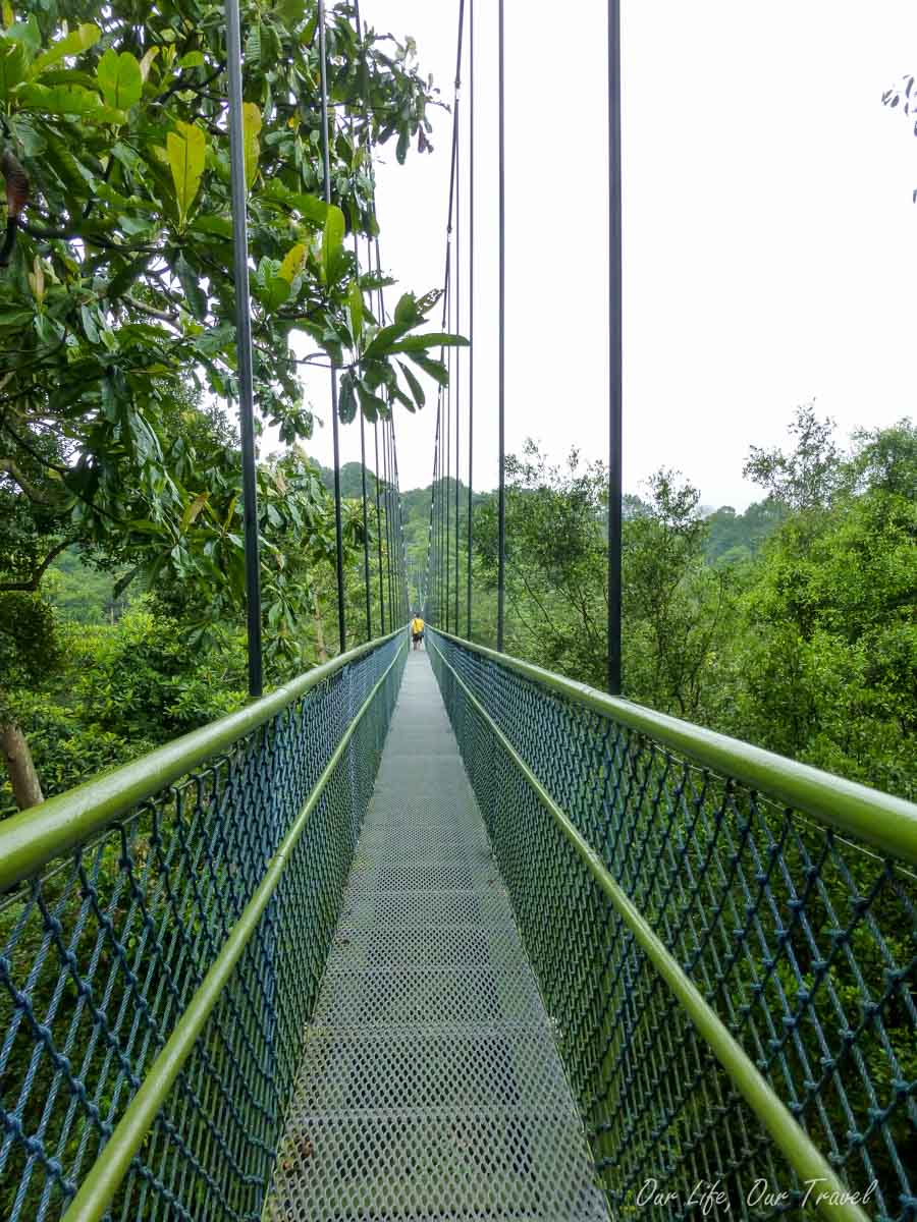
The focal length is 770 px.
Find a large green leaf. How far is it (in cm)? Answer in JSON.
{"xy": [185, 164], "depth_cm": 183.4}
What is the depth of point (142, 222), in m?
1.946
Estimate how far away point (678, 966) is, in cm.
143.1
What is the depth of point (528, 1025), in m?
2.109
